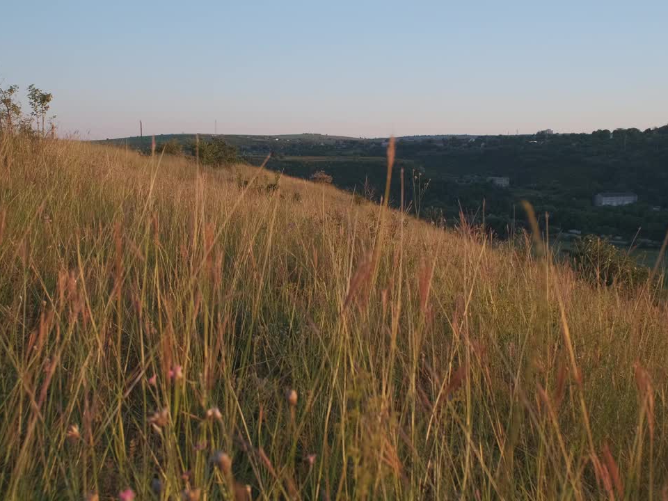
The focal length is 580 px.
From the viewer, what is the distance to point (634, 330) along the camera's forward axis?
2.08 metres

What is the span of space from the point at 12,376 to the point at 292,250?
195cm

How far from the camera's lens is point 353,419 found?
1.41 m

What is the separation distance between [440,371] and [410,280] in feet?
3.28

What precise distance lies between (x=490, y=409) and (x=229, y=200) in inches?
114

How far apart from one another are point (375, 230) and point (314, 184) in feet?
24.1

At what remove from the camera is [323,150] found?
54.9 metres

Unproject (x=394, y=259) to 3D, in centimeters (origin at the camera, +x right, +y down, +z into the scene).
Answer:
(16, 2, 155)

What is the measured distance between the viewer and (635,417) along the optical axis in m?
1.83

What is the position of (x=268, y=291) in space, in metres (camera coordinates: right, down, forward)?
(-0.30, 0.18, 2.60)

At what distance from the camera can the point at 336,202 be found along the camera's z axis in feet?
17.5

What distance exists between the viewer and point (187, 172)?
944 centimetres

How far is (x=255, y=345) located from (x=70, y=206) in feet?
6.09

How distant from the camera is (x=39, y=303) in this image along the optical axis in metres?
2.10

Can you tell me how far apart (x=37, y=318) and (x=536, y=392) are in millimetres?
1658

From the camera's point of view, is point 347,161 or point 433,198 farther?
point 347,161

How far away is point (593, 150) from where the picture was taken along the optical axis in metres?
62.8

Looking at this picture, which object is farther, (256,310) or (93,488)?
(256,310)

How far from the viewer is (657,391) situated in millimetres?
1857

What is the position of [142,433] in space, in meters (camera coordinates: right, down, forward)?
(-0.47, 0.45, 1.40)

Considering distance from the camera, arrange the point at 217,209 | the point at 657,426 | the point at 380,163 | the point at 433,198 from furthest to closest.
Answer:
the point at 380,163, the point at 433,198, the point at 217,209, the point at 657,426

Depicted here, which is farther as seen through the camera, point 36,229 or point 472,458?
point 36,229

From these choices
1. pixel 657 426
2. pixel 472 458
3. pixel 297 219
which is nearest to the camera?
pixel 472 458
